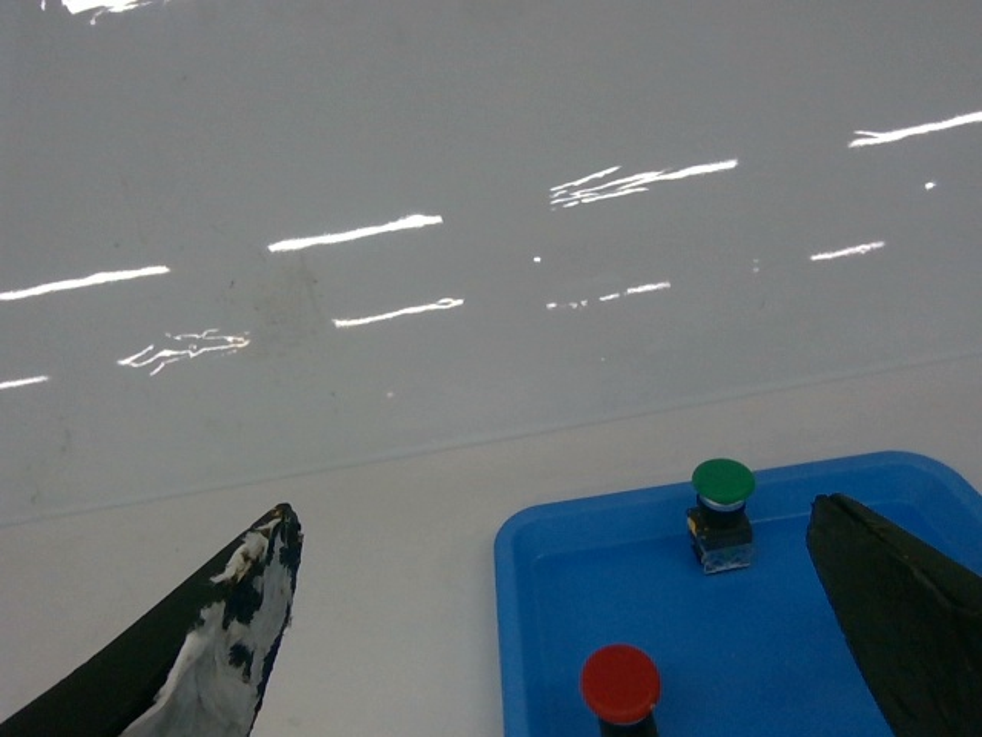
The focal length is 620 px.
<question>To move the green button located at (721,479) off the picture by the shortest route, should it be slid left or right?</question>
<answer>right</answer>
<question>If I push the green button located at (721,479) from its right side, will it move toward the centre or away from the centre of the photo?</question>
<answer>toward the centre</answer>
